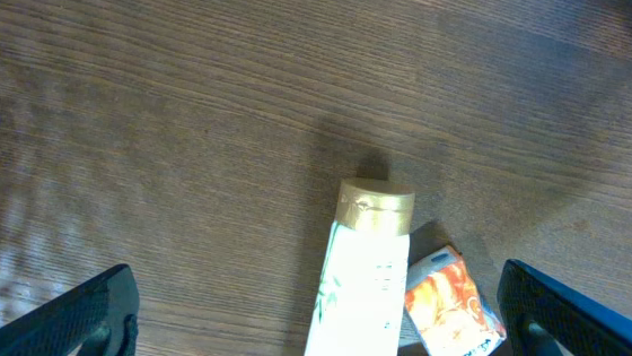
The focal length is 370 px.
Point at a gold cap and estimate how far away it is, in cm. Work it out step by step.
Position in the image: (376, 203)
Edge pixels: (339, 201), (412, 212)
Span in the image = √((412 - 339)² + (212 - 201)²) = 74 px
Physical span ≈ 4.5 cm
Depth = focal length · physical span / span in the image = 370 · 4.5 / 74 = 22.5 cm
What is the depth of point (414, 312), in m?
0.244
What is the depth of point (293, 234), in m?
0.262
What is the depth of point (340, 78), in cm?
25.4
